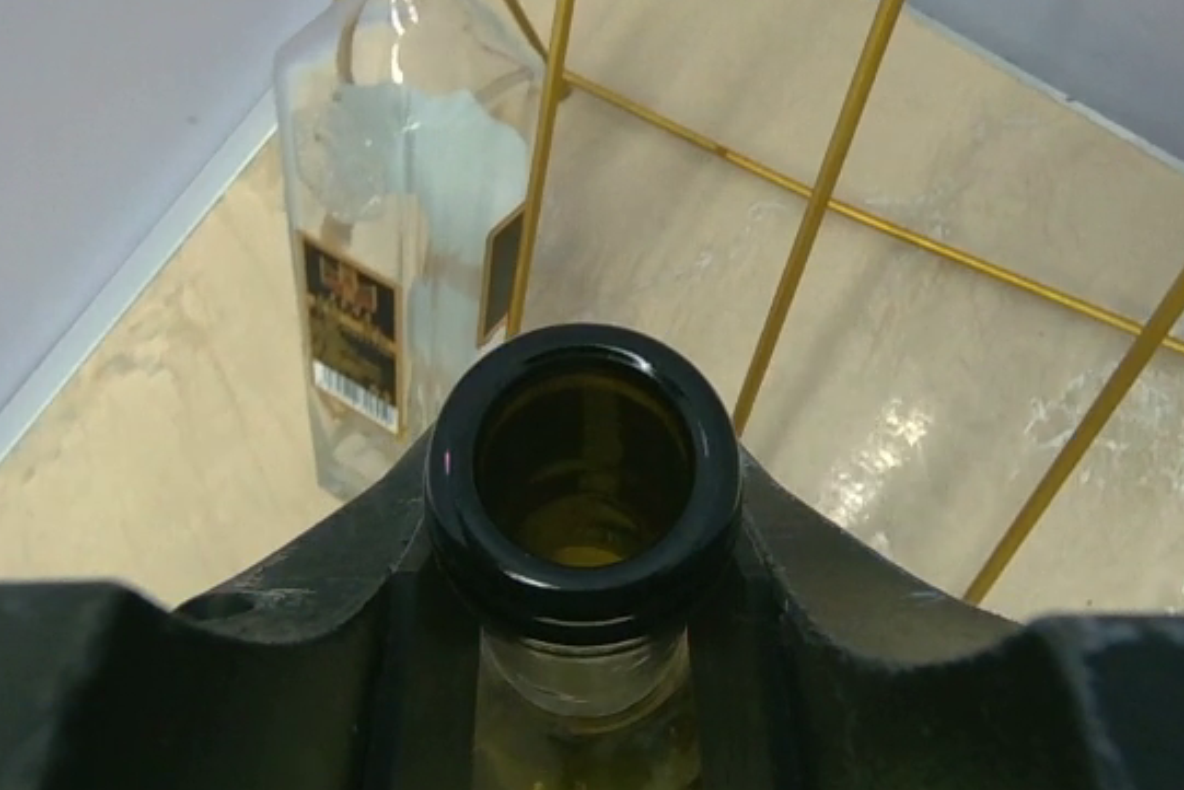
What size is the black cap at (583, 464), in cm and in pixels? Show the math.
Actual span ≈ 3.4 cm
Edge pixels: (583, 327), (583, 644)
Span in pixels = 644 - 327 = 317 px
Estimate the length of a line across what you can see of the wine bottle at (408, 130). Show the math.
Actual span ≈ 7.3 cm
Edge pixels: (284, 143), (532, 118)
Span in pixels = √((532 - 284)² + (143 - 118)²) = 249 px
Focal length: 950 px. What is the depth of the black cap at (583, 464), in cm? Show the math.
Depth = focal length × actual span / span in pixels = 950 × 3.4 / 317 = 10.2 cm
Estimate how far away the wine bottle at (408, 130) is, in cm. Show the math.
Depth = focal length × actual span / span in pixels = 950 × 7.3 / 249 = 27.9 cm
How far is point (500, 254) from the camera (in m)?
0.291
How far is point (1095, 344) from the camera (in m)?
0.363
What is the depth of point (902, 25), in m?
0.416
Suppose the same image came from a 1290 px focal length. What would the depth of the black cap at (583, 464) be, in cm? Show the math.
Depth = focal length × actual span / span in pixels = 1290 × 3.4 / 317 = 13.8 cm
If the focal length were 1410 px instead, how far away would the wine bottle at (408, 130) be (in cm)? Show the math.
Depth = focal length × actual span / span in pixels = 1410 × 7.3 / 249 = 41.3 cm
